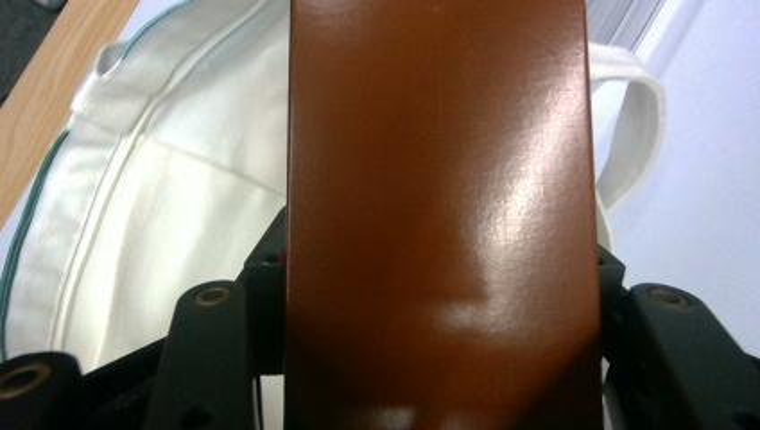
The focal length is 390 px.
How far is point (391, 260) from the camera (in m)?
0.071
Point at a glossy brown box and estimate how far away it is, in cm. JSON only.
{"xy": [440, 215], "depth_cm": 7.2}
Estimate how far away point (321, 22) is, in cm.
7.5
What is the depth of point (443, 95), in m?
0.074
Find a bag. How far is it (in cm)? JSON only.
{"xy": [153, 206], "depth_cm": 22.4}
